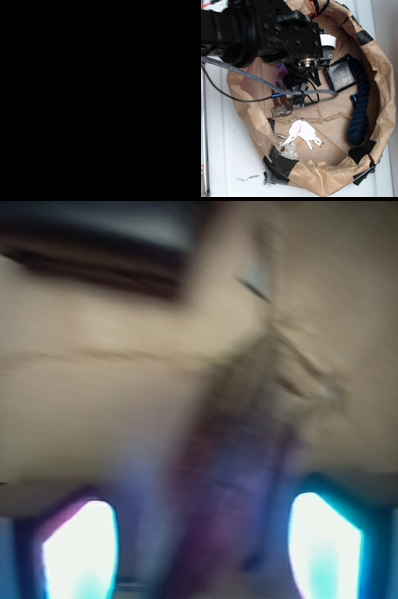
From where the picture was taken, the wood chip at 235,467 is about 0.075 m away.
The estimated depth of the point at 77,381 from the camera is 0.069 m.
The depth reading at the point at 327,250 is 0.074 m.
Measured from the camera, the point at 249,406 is 0.075 m away.
